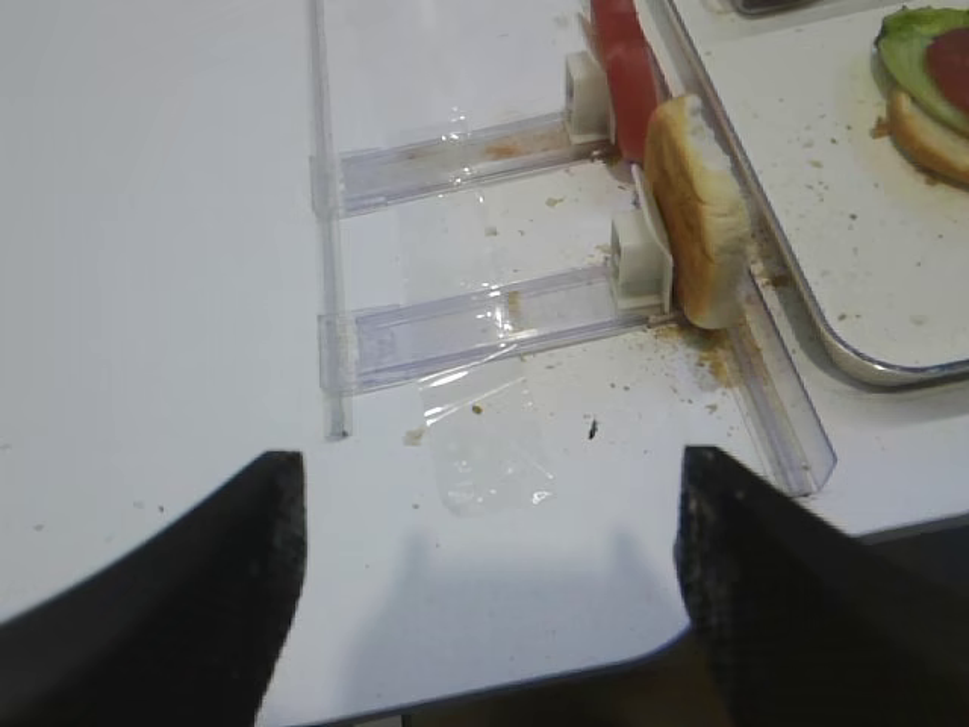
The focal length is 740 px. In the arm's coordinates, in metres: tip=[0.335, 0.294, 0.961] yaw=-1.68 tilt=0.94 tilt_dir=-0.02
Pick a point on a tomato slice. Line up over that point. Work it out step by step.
Tomato slice: at (638, 90)
Going straight down, the gripper lands at: (538, 655)
Gap right in the picture ≈ 0.054 m
Gap up in the picture ≈ 0.211 m
Picture right, in the arm's axes = (cos(yaw), sin(yaw)) = (cos(-1.68), sin(-1.68)) = (-0.109, -0.994)
Picture up, in the arm's axes = (-sin(yaw), cos(yaw)) = (0.994, -0.109)
Move = gap right × picture right + gap up × picture up = 0.054 × (-0.109, -0.994) + 0.211 × (0.994, -0.109) = (0.204, -0.077) m
Target = tip + move = (0.335, 0.294) + (0.204, -0.077) = (0.539, 0.217) m
Length of the move = √(0.204² + (-0.077)²) = 0.218 m
Lined up before the move (within 0.02 m)? 0.218 ≥ 0.02, so no
